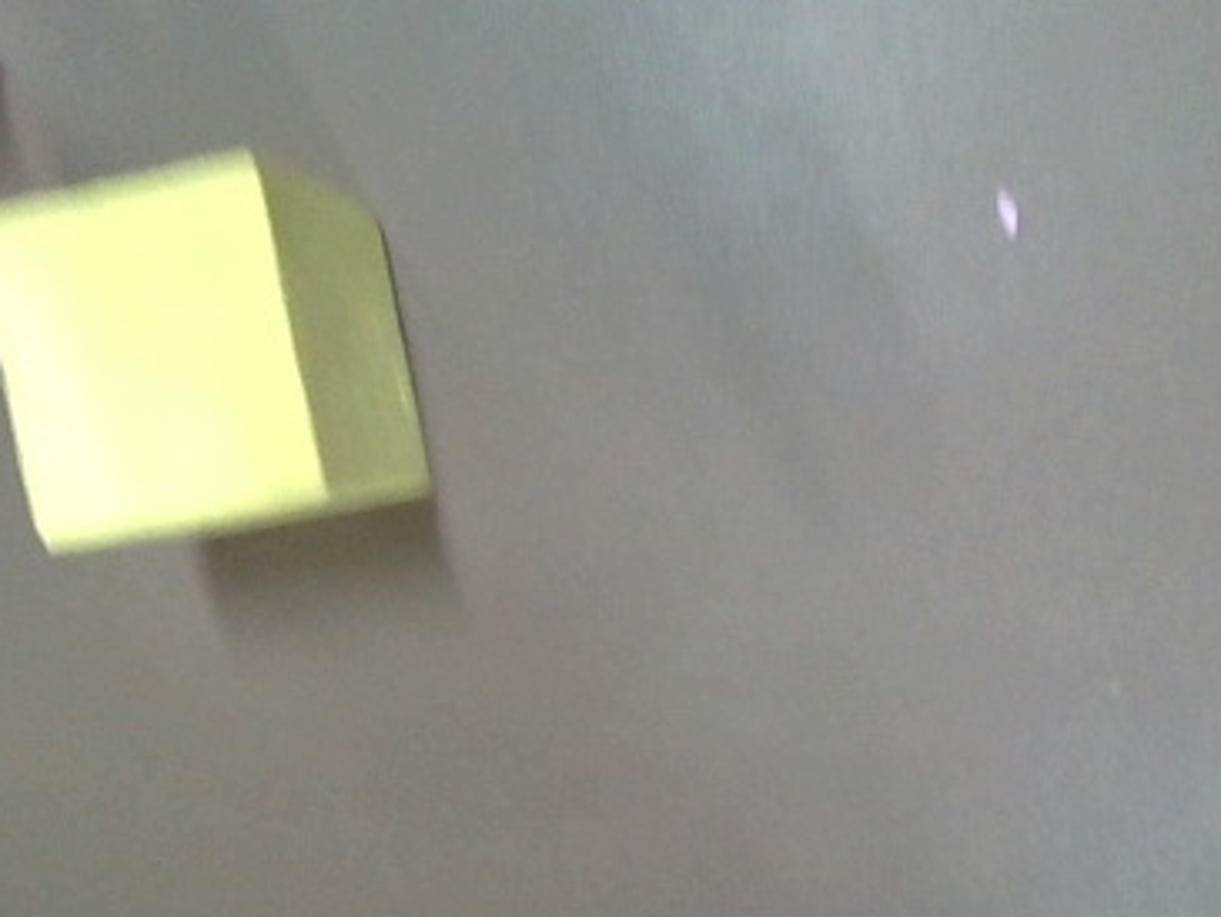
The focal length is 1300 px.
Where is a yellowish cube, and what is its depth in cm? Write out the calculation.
Location: (199, 353)
Edges: (5, 390), (399, 311)
Apparent size = √((399 − 5)² + (390 − 311)²) = 402 px
True size ≈ 8.1 cm
Depth = focal length × true size / apparent size = 1300 × 8.1 / 402 = 26.2 cm
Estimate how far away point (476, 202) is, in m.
0.292
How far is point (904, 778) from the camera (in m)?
0.299
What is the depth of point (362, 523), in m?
0.304
